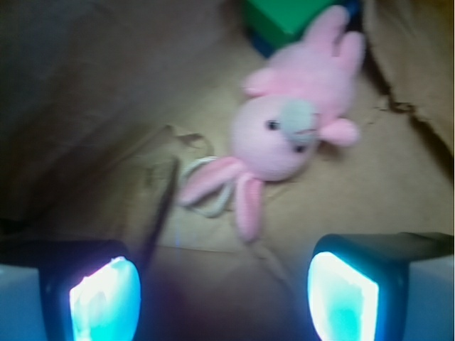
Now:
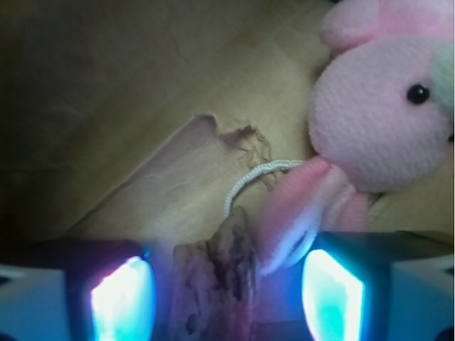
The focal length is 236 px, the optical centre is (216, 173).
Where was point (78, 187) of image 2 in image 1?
[97, 159]
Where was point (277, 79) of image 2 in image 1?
[224, 110]
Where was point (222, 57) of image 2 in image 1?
[193, 92]
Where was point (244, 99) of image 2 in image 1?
[202, 119]
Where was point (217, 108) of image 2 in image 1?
[183, 123]
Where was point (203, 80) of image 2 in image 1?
[180, 105]
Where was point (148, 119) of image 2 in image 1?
[143, 124]
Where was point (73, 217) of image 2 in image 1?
[91, 177]
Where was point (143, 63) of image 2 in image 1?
[144, 91]
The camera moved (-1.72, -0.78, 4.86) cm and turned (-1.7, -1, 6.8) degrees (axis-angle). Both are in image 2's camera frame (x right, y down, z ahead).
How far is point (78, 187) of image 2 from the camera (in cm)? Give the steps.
Same point in image 1: (97, 159)
Lens distortion: small
With the camera's turn undone = (97, 159) rotated by (1.7, 1, -6.8) degrees = (101, 166)
Parallax in x = 101 − 78 = 23 px
Pixels from centre = 101 − 216 = -115 px
Depth = (focal length × move right − pixels from centre × move ahead) / parallax = (236 × (-1.72) − (-115) × 4.86) / 23 = (-405.92 − (-558.9)) / 23 = 152.98 / 23 = 6.7 cm
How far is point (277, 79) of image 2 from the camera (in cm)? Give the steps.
Same point in image 1: (224, 110)
Lens distortion: small
With the camera's turn undone = (224, 110) rotated by (1.7, 1, -6.8) degrees = (220, 102)
Parallax in x = 220 − 277 = -57 px
Pixels from centre = 220 − 216 = 4 px
Depth = (focal length × move right − pixels from centre × move ahead) / parallax = (236 × (-1.72) − 4 × 4.86) / (-57) = (-405.92 − 19.44) / (-57) = -425.36 / (-57) = 7.5 cm
